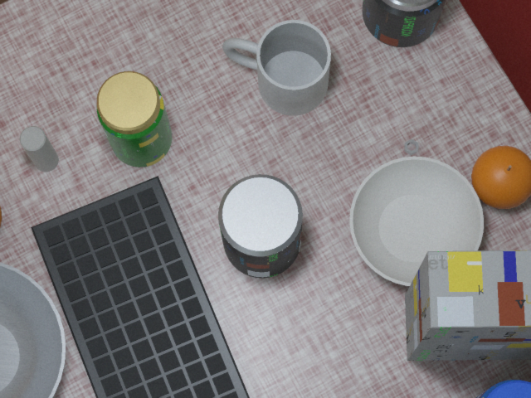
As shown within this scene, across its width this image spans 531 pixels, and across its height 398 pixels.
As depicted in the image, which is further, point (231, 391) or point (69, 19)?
point (69, 19)

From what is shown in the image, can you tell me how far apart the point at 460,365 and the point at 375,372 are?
0.079 m

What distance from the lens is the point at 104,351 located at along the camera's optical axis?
1225mm

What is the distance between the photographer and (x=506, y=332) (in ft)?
3.501

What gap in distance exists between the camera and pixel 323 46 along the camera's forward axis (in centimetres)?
124.6

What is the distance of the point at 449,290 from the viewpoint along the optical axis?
3.422 ft

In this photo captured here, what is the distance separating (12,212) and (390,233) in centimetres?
36.3

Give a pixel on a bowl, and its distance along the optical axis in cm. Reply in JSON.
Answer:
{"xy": [413, 215], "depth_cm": 126.6}

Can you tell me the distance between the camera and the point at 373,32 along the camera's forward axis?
130.0cm

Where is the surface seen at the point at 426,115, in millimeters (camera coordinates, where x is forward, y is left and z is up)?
(1294, -156, 81)

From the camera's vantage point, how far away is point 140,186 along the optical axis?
1.266 metres

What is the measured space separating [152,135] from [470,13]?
121.3 cm

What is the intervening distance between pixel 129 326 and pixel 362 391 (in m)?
0.224

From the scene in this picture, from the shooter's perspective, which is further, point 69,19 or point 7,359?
point 69,19

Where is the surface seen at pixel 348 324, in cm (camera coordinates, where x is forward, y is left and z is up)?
(124.5, -7.8, -11.8)

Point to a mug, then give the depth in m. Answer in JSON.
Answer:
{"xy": [287, 65], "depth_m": 1.304}

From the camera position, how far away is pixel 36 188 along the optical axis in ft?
4.203

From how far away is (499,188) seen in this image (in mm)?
1223
